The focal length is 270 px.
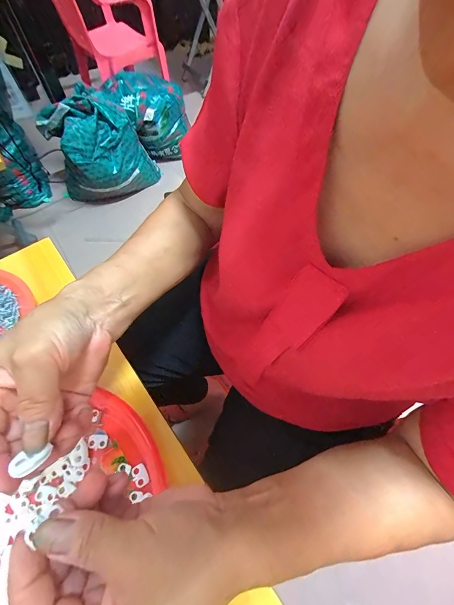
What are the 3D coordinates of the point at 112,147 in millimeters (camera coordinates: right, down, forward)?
(-398, -541, 945)

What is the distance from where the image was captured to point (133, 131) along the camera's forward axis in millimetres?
988

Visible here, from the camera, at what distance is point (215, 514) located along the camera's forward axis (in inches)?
6.23

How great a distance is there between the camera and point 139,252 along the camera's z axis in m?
0.268

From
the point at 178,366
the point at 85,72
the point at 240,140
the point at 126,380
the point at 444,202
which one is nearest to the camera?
the point at 444,202

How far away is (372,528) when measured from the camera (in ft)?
0.610

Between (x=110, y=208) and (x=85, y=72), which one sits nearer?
(x=110, y=208)

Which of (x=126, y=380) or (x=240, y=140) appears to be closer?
(x=240, y=140)

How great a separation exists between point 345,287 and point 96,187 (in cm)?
109.6

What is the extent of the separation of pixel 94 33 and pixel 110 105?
1.639ft

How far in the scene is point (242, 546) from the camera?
148 millimetres

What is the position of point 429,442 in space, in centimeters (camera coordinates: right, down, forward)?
(16.3, 11.2, 21.8)

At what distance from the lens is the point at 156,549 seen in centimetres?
13.3

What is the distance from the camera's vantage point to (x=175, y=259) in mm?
299

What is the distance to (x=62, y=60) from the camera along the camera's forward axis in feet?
4.300

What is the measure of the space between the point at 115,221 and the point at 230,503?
1.136 metres

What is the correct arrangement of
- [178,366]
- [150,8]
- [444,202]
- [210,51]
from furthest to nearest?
[210,51]
[150,8]
[178,366]
[444,202]

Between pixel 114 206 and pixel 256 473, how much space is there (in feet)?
3.563

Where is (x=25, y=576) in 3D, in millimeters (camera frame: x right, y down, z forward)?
(-95, 130, 129)

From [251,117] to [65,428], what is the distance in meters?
0.248

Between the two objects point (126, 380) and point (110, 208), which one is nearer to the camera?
point (126, 380)

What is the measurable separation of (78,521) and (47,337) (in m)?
0.104

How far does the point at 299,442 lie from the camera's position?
0.333 meters
